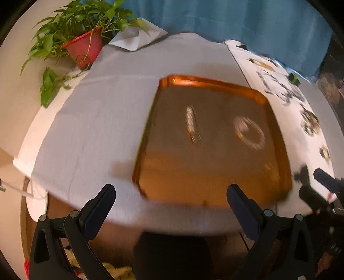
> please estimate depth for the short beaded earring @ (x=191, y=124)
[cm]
22.1 centimetres.
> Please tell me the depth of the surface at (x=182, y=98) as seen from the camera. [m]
0.253 metres.
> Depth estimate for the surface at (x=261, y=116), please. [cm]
23.0 centimetres.
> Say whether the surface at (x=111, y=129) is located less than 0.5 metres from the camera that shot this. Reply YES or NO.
YES.
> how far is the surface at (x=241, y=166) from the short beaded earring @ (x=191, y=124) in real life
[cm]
10.8 centimetres.
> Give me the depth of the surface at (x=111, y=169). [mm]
188 millimetres.
